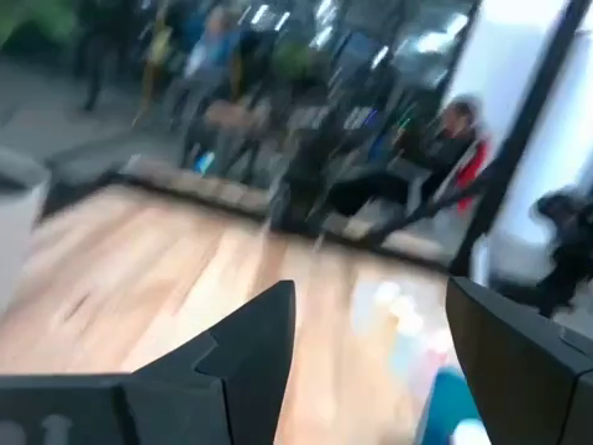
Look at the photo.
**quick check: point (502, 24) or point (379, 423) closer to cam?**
That's point (379, 423).

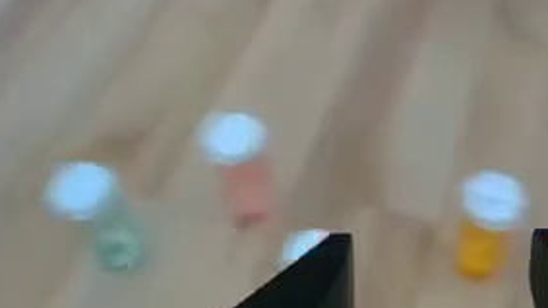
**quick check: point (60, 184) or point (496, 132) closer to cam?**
That's point (60, 184).

